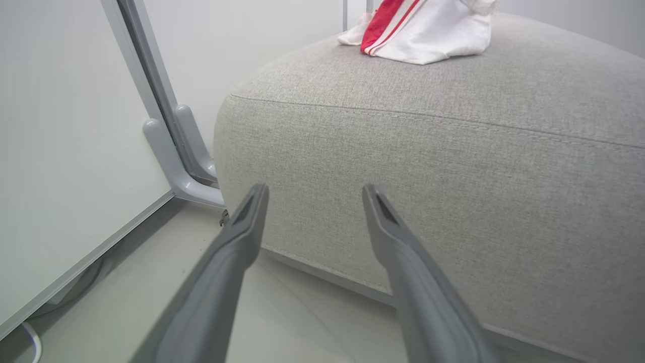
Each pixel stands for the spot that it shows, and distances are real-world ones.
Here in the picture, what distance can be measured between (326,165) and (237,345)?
0.336m

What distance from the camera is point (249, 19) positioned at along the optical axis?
2.298 feet

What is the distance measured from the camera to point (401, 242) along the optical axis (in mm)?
77

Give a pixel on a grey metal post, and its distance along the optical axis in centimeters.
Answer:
(167,126), 55.3 centimeters

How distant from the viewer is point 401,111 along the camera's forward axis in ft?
0.724

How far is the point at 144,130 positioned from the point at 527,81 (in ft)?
1.997

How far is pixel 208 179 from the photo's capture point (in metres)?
0.636

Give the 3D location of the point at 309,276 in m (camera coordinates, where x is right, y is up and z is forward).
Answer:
(-0.026, -0.196, 0.473)

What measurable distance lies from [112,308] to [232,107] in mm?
442

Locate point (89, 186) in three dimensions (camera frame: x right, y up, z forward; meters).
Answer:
(-0.412, -0.022, 0.419)

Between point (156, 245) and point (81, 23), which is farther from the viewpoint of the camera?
point (156, 245)

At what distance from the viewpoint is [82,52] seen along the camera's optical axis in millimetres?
371

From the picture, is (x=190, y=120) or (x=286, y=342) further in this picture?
(x=190, y=120)

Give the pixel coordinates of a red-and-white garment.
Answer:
(428,30)

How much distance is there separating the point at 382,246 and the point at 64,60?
0.532 metres

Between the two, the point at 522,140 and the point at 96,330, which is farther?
the point at 96,330

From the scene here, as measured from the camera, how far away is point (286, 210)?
12.05 inches

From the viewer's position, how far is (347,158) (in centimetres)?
23.9

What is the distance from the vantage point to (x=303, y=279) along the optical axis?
468mm
